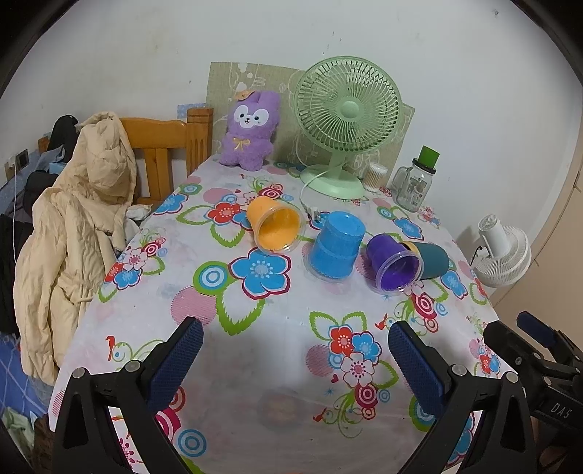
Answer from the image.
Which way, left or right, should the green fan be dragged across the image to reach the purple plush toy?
Left

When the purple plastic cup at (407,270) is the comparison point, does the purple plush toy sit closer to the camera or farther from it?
Farther

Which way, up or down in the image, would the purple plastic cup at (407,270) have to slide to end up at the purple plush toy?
Up

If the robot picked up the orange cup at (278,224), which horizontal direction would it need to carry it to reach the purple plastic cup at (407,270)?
Right

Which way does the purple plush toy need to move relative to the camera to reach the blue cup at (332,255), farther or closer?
Closer

